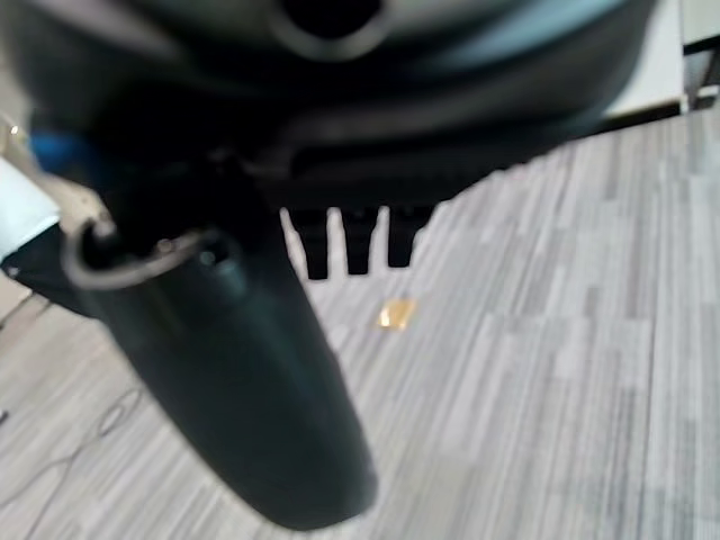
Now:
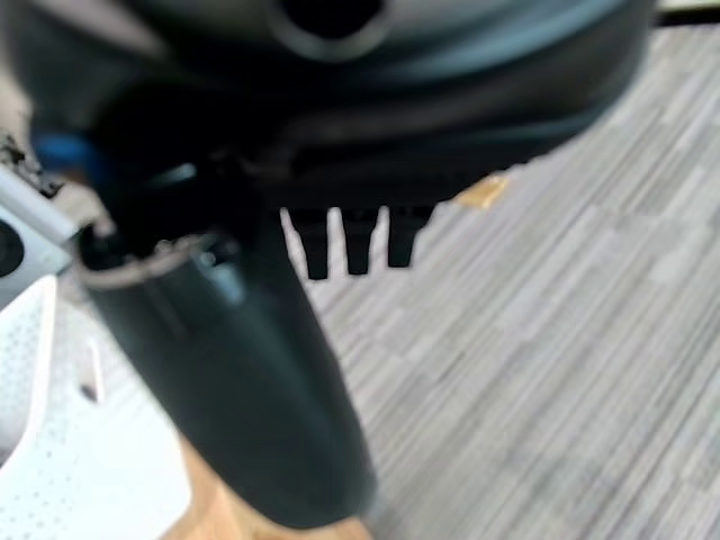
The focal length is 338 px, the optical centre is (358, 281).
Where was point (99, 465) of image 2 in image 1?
out of view
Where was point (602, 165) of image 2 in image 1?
[486, 276]
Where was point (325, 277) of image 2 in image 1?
on the gripper
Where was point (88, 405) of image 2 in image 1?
out of view
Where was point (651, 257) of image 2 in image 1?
[550, 354]
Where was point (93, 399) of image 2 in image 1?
out of view
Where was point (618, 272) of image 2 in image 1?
[529, 376]
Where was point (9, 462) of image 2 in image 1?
out of view
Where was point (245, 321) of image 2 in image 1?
on the gripper
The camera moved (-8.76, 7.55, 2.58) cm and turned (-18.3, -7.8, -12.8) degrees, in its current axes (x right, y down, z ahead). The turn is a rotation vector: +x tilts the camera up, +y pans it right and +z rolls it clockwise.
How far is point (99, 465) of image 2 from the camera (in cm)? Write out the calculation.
In image 1: out of view, so can't triangulate
Estimated depth ≈ 23.3 cm
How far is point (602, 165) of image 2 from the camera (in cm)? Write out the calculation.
In image 1: (486, 276)
Lens distortion: small
Corrected for the turn = (486, 276) rotated by (18.3, 7.8, 12.8) degrees = (560, 199)
Disparity in x = 560 - 602 = -42 px
Pixels from centre = 560 - 358 = 202 px
Depth = (focal length × move right - pixels from centre × move ahead) / disparity = (338 × (-8.76) - 202 × 2.58) / (-42) = (-2960.88 - 521.16) / (-42) = -3482.04 / (-42) = 82.9 cm
